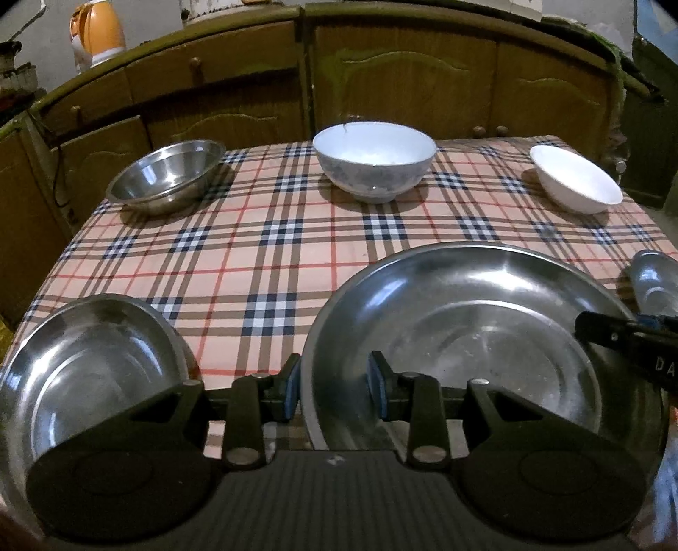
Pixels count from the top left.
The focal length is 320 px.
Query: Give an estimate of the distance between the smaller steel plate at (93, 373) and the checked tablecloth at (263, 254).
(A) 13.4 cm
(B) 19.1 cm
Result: (B) 19.1 cm
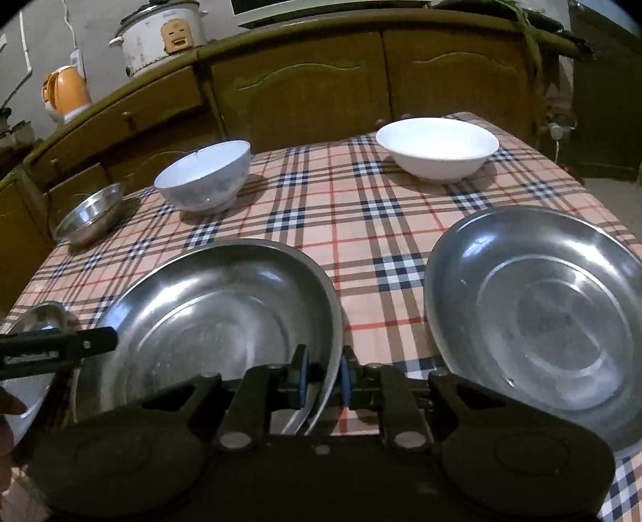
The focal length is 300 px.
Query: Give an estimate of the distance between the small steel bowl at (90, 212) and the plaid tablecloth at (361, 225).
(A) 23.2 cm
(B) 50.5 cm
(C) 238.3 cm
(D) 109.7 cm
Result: (B) 50.5 cm
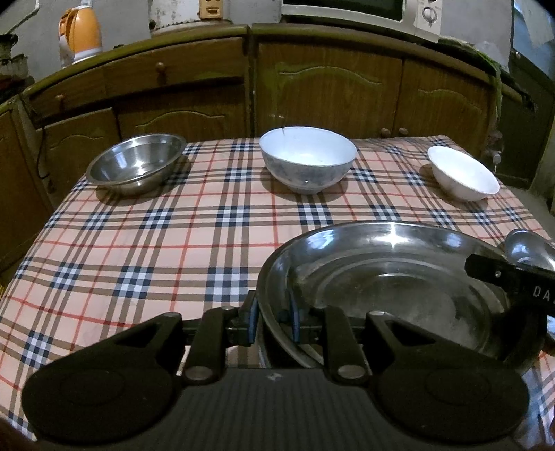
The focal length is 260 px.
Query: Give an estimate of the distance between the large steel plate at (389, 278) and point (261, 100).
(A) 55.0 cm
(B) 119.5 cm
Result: (A) 55.0 cm
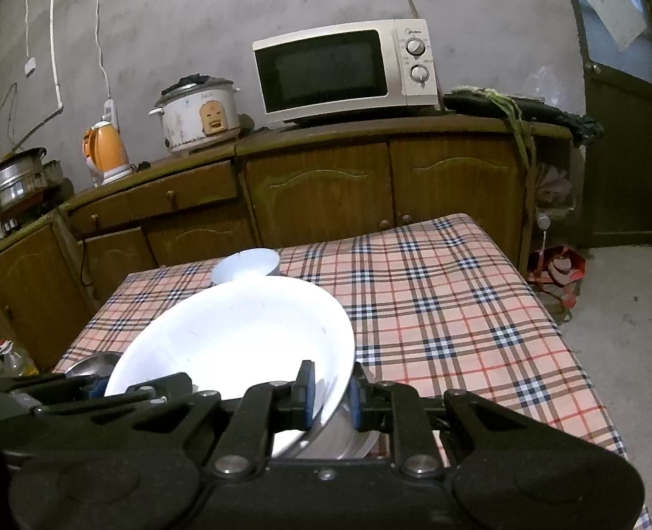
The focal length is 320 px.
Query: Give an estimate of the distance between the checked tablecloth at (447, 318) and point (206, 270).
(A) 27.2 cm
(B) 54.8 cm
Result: (B) 54.8 cm
